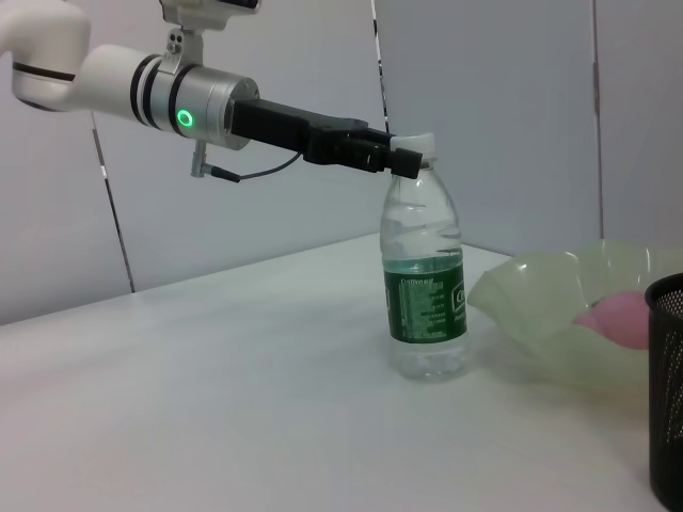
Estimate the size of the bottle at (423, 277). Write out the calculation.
True size ≈ 18.0 cm
Edges: (411, 137), (433, 379)
Size in pixels = √((433 − 411)² + (379 − 137)²) = 243 px
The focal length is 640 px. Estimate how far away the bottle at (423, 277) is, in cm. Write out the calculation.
Distance from the camera = focal length × true size / size in pixels = 640 × 18.0 / 243 = 47.4 cm
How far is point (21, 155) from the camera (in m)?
0.77
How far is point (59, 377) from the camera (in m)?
0.59
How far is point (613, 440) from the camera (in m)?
0.38
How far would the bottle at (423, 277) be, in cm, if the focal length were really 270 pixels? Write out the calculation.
Distance from the camera = focal length × true size / size in pixels = 270 × 18.0 / 243 = 20.0 cm
